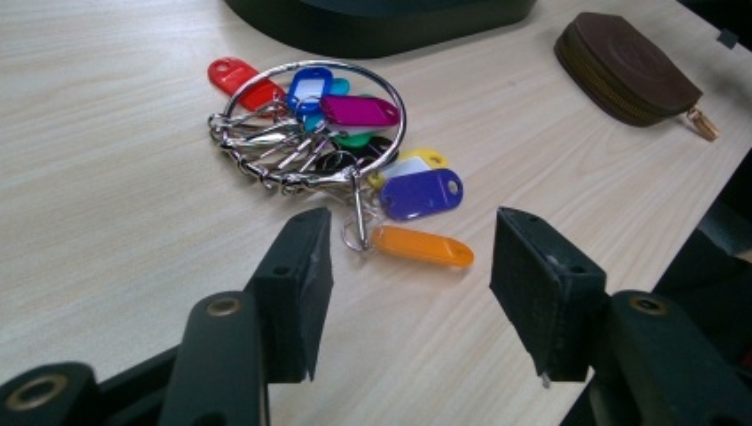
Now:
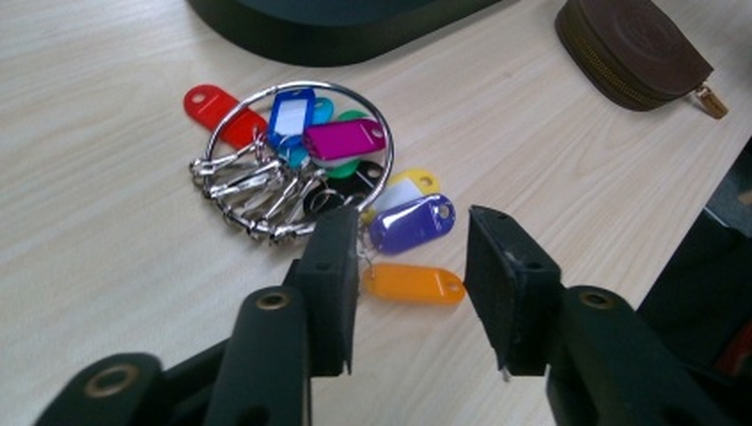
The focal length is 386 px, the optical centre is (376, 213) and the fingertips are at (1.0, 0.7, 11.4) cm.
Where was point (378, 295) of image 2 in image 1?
[386, 254]
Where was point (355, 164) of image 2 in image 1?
[367, 137]
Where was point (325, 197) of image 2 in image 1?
[338, 158]
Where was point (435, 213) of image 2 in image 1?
[444, 188]
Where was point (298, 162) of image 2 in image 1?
[313, 125]
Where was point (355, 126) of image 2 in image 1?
[370, 103]
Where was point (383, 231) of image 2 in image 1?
[393, 197]
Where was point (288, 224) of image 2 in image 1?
[300, 172]
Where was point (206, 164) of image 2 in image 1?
[225, 119]
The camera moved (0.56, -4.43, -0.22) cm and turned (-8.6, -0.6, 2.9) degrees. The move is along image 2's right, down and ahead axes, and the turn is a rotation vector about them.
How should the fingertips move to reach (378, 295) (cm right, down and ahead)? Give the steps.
Same point in image 1: (386, 254)
Lens distortion: small
Corrected for the turn = (386, 254) rotated by (8.6, 0.6, -2.9) degrees = (391, 195)
Parallax in y = 195 - 295 = -100 px
Pixels from centre = 195 - 213 = -18 px
Depth = (focal length × move down - pixels from centre × move ahead) / parallax = (386 × (-4.43) - (-18) × (-0.22)) / (-100) = (-1709.98 - 3.96) / (-100) = -1713.94 / (-100) = 17.1 cm
Right of the camera = (x - centre x) × depth / focal length = (378 - 376) × 17.1 / 386 = 0.1 cm
Down from the camera = (y - centre y) × depth / focal length = (295 - 213) × 17.1 / 386 = 3.6 cm
Offset = (right, down, depth) - fingertips = (0.1, 3.6, 17.1) - (1.0, 0.7, 11.4) = (-0.9, 2.9, 5.7) cm
Between the fingers? no
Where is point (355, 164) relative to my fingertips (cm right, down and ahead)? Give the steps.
Same point in image 1: (367, 137)
Lens distortion: small
Corrected for the turn = (367, 137) rotated by (8.6, 0.6, -2.9) degrees = (365, 75)
Parallax in y = 75 - 164 = -89 px
Pixels from centre = 75 - 213 = -138 px
Depth = (focal length × move down - pixels from centre × move ahead) / parallax = (386 × (-4.43) - (-138) × (-0.22)) / (-89) = (-1709.98 - 30.36) / (-89) = -1740.34 / (-89) = 19.6 cm
Right of the camera = (x - centre x) × depth / focal length = (355 - 376) × 19.6 / 386 = -1.1 cm
Down from the camera = (y - centre y) × depth / focal length = (164 - 213) × 19.6 / 386 = -2.5 cm
Offset = (right, down, depth) - fingertips = (-1.1, -2.5, 19.6) - (1.0, 0.7, 11.4) = (-2.1, -3.2, 8.2) cm
Between the fingers? no
